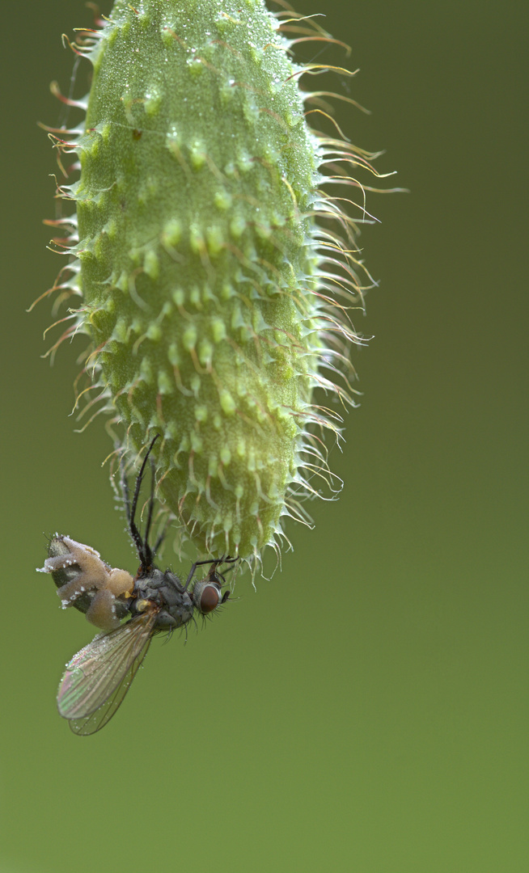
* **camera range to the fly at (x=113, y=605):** 1.6 inches
